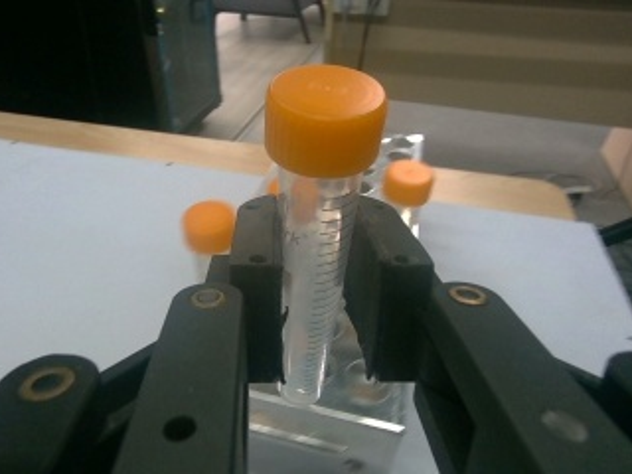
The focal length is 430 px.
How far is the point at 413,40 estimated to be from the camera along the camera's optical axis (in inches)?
54.03

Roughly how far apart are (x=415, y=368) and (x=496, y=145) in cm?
213.3

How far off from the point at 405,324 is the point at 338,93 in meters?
0.043

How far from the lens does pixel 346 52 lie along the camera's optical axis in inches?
56.87

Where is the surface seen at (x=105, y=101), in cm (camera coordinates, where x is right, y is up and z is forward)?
(-72.7, 46.8, 142.4)

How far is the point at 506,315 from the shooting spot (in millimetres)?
70

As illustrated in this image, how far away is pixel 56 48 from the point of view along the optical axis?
123.8cm

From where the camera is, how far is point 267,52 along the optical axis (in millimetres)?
3042

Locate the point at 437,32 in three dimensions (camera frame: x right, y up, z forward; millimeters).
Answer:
(369, 627, 1343)

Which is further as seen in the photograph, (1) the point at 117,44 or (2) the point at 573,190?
(2) the point at 573,190

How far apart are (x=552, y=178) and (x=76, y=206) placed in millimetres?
1849

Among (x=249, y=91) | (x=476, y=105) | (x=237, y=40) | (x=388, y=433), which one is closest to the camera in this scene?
(x=388, y=433)

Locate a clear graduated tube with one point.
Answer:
(316,287)

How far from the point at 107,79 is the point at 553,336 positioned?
59.72 inches

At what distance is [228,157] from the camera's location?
49.0cm

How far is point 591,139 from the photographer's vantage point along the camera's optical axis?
2088mm

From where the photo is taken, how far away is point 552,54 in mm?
1294

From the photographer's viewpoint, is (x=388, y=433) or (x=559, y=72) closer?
(x=388, y=433)
